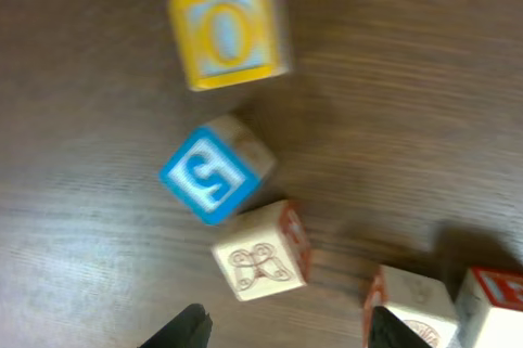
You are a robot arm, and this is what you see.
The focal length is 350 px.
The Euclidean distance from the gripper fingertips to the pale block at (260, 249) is 2.0 in.
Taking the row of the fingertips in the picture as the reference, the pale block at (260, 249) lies above it.
